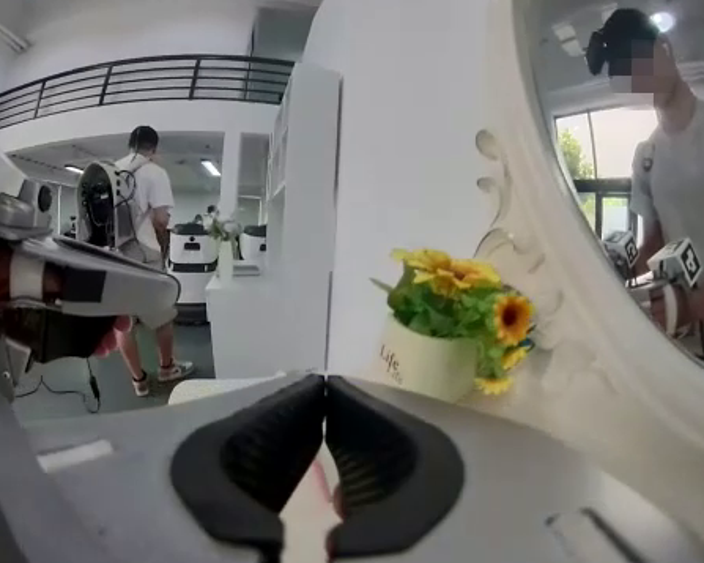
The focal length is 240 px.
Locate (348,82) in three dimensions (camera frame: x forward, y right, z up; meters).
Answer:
(0.890, 0.006, 0.910)

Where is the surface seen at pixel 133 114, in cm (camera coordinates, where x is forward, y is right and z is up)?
(214.8, -318.3, 240.5)

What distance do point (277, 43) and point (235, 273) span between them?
13.553 ft

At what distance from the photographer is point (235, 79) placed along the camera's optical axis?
264.8 centimetres

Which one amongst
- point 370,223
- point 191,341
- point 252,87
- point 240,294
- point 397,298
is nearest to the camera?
point 397,298

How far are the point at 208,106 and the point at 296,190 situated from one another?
3126mm

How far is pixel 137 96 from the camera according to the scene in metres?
2.167

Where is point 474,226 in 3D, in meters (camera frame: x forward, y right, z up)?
(0.314, 0.173, 0.074)

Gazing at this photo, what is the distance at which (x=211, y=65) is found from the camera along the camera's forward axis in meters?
2.475

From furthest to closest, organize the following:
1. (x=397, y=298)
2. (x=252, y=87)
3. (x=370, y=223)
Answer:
(x=252, y=87)
(x=370, y=223)
(x=397, y=298)

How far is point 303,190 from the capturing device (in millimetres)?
1079

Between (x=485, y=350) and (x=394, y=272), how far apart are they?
426 millimetres

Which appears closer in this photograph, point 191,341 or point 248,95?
point 191,341

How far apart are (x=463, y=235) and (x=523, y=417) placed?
0.812 feet

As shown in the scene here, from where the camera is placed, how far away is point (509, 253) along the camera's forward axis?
0.261 m

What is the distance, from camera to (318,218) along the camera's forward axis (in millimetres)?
1136

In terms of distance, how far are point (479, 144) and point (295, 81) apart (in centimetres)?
116.8

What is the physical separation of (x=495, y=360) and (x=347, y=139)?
103.5 centimetres

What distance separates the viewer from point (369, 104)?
2.262ft

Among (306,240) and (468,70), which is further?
(306,240)

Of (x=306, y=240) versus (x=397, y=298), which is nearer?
(x=397, y=298)

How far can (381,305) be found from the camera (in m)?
0.710

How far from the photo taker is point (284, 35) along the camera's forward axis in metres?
2.694
